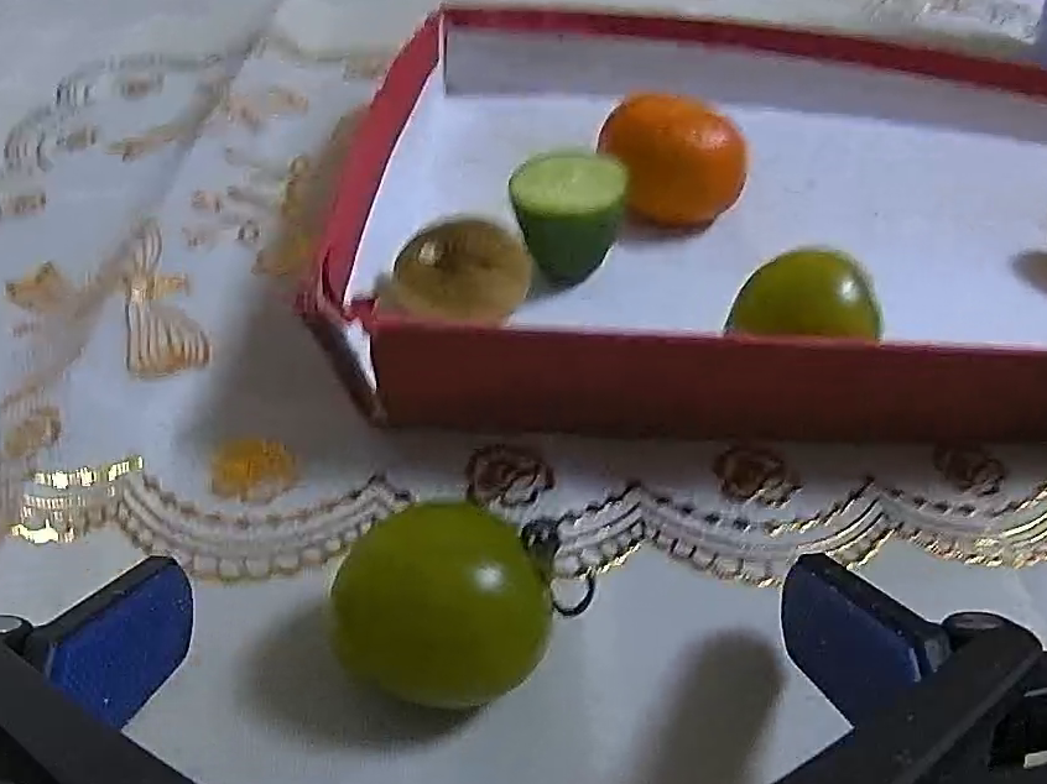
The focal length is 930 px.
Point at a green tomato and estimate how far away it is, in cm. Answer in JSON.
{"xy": [441, 604], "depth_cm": 13.2}
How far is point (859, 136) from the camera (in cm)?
32.6
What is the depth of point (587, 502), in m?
0.184
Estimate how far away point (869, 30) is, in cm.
45.7
